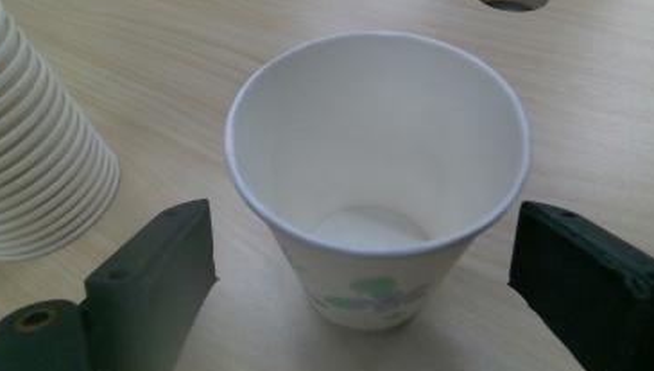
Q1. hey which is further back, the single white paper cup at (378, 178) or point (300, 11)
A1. Point (300, 11)

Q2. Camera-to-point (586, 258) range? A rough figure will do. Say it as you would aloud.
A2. Three inches

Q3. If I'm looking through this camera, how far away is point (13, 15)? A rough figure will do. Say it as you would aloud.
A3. Twelve inches

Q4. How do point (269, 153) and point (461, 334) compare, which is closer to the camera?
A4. Point (269, 153)

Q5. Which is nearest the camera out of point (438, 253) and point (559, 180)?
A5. Point (438, 253)

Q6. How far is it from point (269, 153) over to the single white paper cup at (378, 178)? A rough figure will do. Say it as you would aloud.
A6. Two inches

